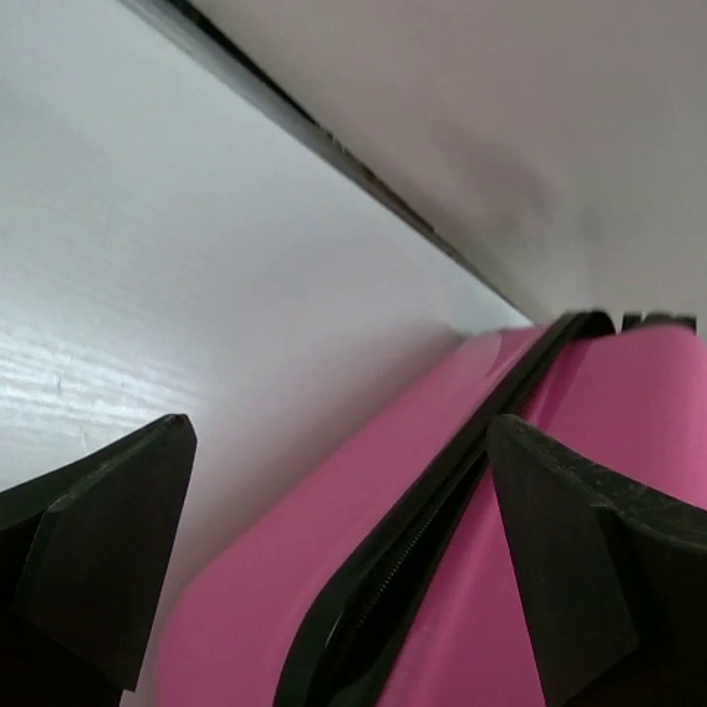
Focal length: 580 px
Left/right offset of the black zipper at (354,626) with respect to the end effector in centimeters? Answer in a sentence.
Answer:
My estimate is 0.4 centimeters right.
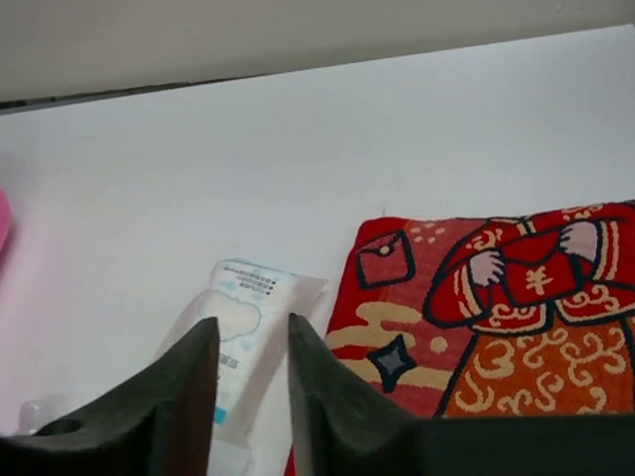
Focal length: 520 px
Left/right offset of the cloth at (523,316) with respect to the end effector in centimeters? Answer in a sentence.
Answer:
My estimate is 16.7 centimeters right.
